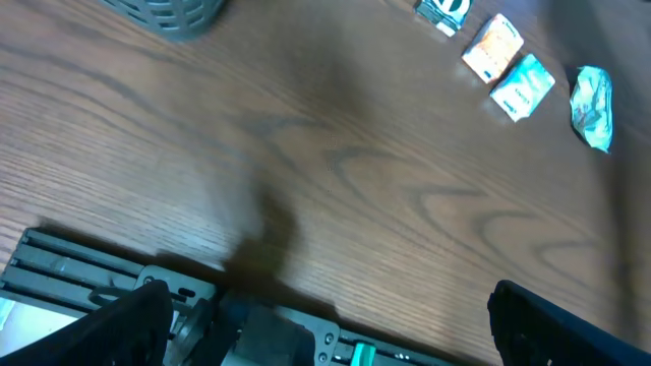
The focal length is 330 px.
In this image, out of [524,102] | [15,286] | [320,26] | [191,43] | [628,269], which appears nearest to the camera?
[15,286]

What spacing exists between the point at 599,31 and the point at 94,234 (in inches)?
29.22

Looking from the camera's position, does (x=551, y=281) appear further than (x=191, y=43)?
Yes

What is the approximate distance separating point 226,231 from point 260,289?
0.231 ft

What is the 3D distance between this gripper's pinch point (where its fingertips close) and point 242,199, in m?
0.269

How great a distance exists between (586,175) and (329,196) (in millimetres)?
395

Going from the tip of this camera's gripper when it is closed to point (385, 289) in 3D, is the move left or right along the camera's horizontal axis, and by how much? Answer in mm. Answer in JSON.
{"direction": "right", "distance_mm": 67}

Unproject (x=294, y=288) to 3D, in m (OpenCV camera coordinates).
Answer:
(-0.035, 0.112, 0.354)

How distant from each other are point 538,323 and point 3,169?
1.342ft

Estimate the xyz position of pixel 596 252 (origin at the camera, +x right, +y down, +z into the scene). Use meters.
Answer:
(0.388, 0.099, 0.471)

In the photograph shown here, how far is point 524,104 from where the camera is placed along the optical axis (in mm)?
429

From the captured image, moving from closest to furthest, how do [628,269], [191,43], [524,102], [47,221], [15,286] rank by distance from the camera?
1. [15,286]
2. [47,221]
3. [191,43]
4. [524,102]
5. [628,269]

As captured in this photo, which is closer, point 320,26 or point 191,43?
point 191,43

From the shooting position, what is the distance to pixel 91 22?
32.6 cm

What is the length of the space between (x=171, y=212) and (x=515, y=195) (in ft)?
1.395

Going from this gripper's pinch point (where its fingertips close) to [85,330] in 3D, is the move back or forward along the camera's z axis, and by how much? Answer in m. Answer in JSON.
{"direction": "back", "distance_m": 0.031}

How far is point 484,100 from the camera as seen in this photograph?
44.5 cm

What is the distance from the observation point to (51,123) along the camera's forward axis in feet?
1.014

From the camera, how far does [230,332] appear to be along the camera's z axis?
0.743 ft

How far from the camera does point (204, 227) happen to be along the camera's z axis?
33.6 cm

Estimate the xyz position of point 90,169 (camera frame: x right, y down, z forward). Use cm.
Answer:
(-22.8, -1.4, 31.4)

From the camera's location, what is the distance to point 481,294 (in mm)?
415

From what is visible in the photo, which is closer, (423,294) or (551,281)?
(423,294)

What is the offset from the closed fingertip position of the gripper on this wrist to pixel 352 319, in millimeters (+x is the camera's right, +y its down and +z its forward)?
(29, 118, 273)

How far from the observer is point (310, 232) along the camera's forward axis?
364 millimetres

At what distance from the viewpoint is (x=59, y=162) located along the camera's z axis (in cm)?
30.8

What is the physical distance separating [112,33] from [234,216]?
22.2cm
